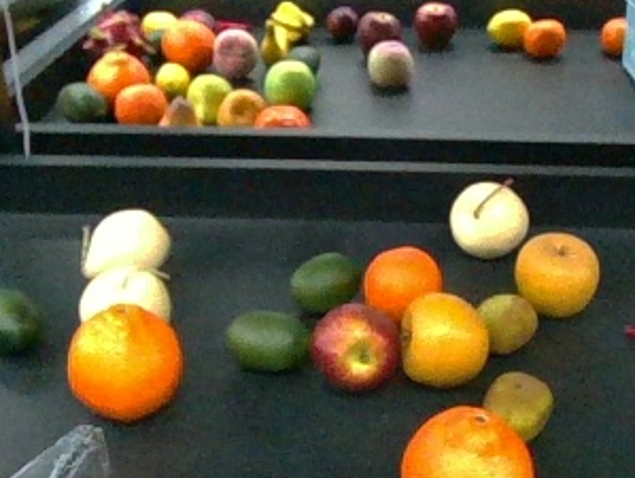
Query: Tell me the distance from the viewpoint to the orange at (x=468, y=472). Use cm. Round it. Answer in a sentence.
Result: From the lens, the orange at (x=468, y=472) is about 57 cm away.
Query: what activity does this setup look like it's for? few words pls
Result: sorting or picking fruit
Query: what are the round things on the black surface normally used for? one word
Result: eating
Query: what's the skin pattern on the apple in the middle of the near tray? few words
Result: red with yellow streaks and patches
